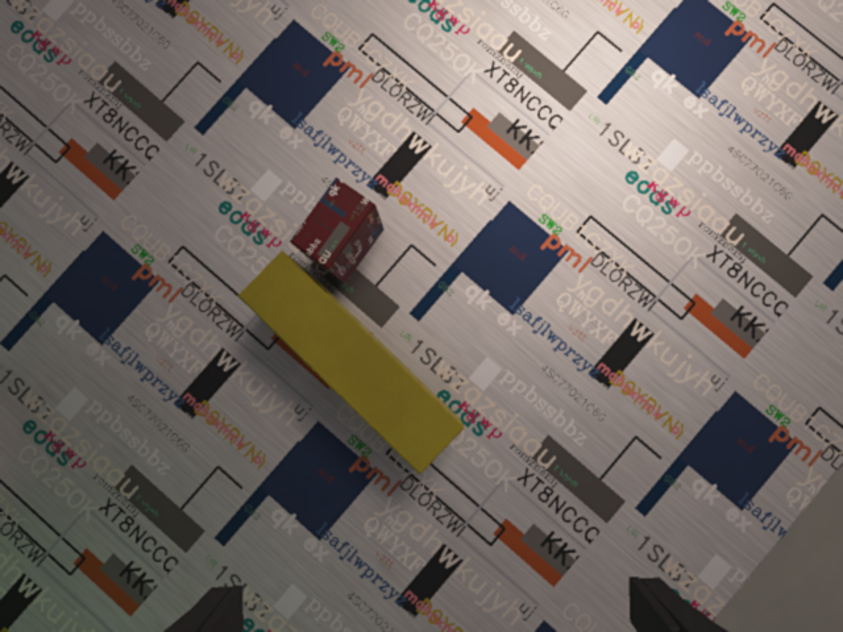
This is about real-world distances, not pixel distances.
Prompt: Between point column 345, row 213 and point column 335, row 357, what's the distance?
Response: 6.7 cm.

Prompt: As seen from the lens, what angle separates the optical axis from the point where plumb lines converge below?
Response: 4 degrees.

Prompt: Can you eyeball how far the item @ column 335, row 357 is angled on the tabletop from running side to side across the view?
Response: 44 degrees.

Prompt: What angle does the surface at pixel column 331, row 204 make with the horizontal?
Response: 0 degrees.

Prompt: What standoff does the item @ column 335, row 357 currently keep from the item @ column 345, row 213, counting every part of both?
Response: 0.5 cm.

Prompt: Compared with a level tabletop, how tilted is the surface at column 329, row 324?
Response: 0 degrees.

